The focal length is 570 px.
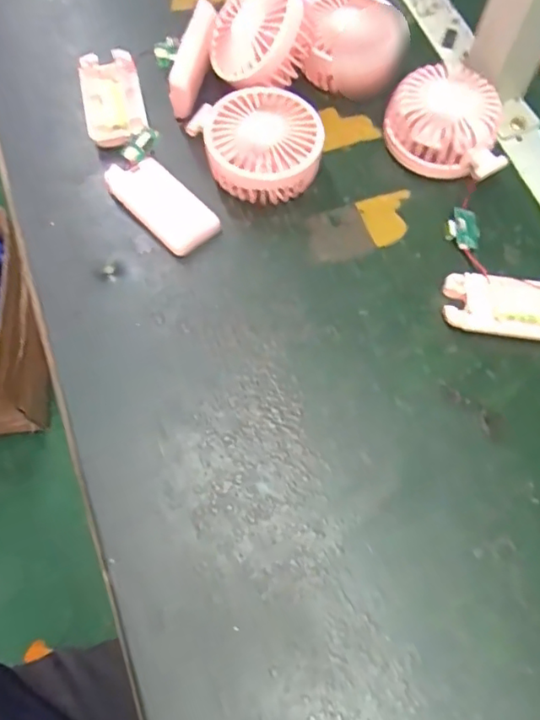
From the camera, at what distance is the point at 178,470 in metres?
0.370

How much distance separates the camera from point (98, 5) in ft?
1.794

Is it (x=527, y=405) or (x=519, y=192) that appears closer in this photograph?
(x=527, y=405)

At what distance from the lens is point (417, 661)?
1.090 ft

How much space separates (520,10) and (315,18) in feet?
0.525

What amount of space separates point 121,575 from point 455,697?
0.207 metres

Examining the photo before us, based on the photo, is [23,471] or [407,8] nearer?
[407,8]

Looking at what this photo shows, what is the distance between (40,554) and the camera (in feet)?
3.101

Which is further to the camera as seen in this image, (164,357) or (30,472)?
(30,472)

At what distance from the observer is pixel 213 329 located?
408mm

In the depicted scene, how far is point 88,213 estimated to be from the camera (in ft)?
1.452

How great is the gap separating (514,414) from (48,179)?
395 mm

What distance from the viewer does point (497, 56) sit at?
0.461 metres

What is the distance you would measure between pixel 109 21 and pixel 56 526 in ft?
2.522

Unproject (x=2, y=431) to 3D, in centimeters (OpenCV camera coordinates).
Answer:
(-49.4, 13.1, 105.0)

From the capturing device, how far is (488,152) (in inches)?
17.68

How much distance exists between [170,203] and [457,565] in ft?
1.056

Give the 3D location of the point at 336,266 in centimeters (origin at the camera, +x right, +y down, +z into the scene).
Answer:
(5.0, -7.1, 43.3)

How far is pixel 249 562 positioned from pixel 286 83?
14.48 inches

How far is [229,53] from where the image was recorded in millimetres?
466

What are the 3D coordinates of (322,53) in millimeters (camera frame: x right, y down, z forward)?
(44, -254, 471)

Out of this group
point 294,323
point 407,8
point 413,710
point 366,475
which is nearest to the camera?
point 413,710

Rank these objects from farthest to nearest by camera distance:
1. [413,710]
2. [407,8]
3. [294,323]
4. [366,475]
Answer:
[407,8]
[294,323]
[366,475]
[413,710]
